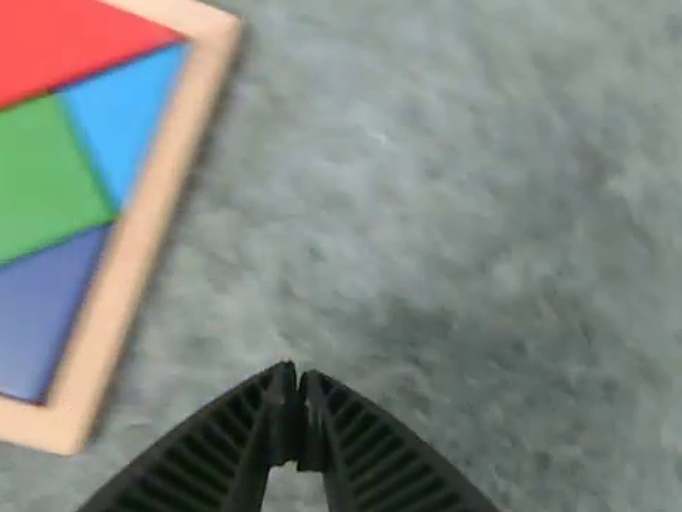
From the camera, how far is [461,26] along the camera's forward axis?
0.194 metres

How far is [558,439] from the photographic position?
0.184 metres

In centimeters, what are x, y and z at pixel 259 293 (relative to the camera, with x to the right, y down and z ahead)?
(-2.2, 1.0, 17.3)

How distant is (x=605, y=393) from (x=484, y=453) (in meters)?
0.041

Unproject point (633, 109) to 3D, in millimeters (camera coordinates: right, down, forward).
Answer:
(90, -45, 201)

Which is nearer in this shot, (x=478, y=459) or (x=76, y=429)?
(x=76, y=429)

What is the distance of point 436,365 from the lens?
180 mm

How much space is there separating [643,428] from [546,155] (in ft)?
0.280

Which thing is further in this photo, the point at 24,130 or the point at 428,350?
the point at 428,350

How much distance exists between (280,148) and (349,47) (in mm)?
36

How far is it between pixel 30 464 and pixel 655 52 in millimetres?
216

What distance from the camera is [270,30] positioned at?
183 millimetres

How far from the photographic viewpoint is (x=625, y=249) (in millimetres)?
195

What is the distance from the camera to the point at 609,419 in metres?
0.188

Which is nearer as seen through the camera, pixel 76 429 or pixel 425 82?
pixel 76 429

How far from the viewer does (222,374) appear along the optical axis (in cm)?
16.9

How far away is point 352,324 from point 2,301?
0.089 metres

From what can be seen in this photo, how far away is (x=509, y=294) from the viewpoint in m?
0.187

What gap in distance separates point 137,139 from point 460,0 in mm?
104

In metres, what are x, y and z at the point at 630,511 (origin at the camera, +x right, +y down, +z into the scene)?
(0.084, 0.074, 0.186)

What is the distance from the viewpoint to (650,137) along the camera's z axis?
0.658 feet
